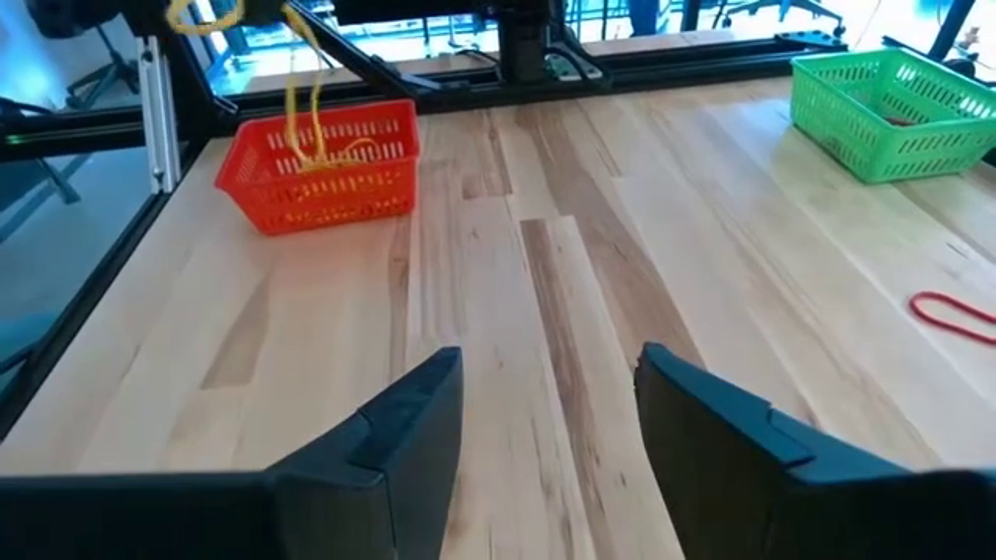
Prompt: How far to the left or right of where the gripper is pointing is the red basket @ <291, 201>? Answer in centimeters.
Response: Left 17.7 cm.

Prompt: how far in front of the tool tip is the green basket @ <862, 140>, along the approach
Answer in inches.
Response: About 12.8 in.

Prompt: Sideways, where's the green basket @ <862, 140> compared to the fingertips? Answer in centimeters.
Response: Right 27.8 cm.

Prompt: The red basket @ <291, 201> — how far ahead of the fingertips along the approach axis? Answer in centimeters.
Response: About 28.8 cm.

